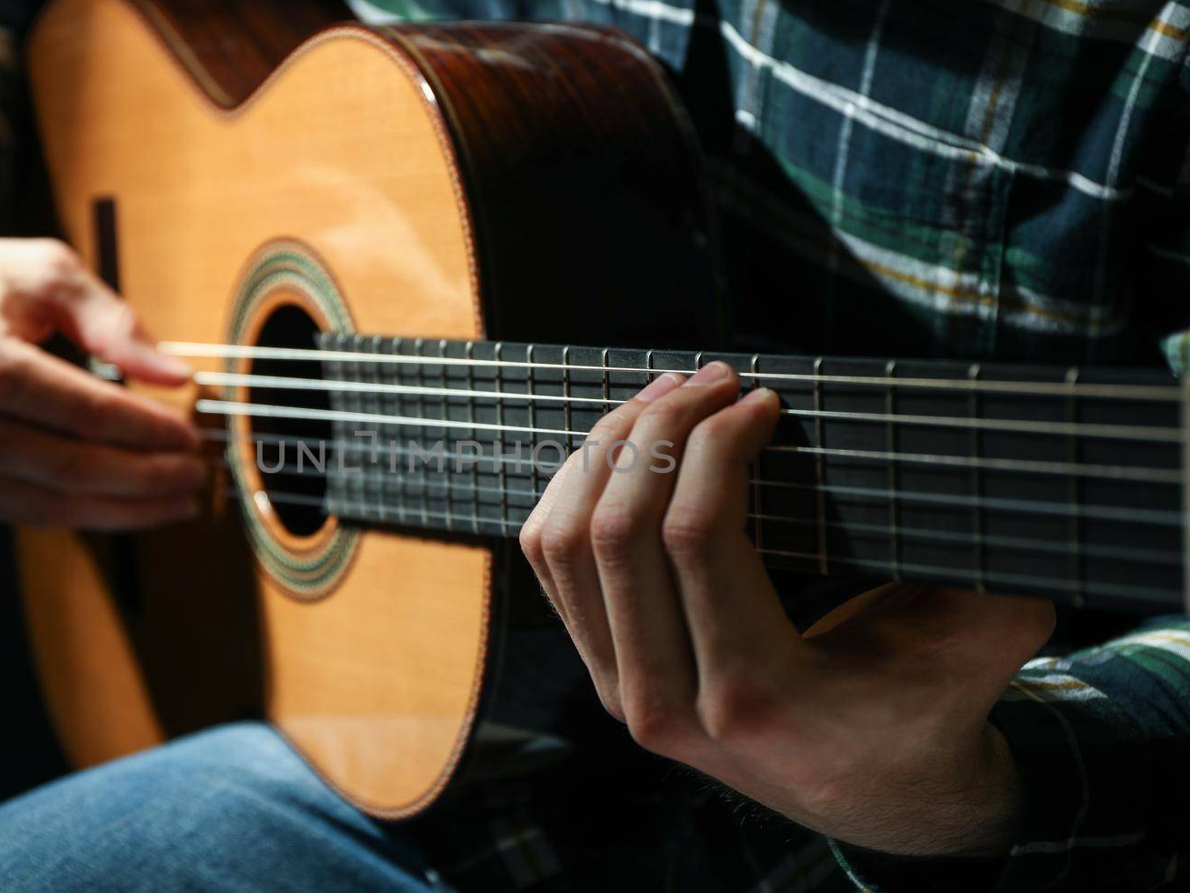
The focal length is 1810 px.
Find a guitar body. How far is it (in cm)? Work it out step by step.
Position in the image: (355, 244)
Endpoints: (315, 767), (385, 28)
Apparent size = sqrt((385 - 315)^2 + (767 - 28)^2) = 742 px
Physical size: about 31.5 cm
Distance = focal length * physical size / apparent size = 1810 * 31.5 / 742 = 76.8 cm
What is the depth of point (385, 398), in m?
0.70
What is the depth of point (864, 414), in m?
0.53
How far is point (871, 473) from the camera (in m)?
0.54
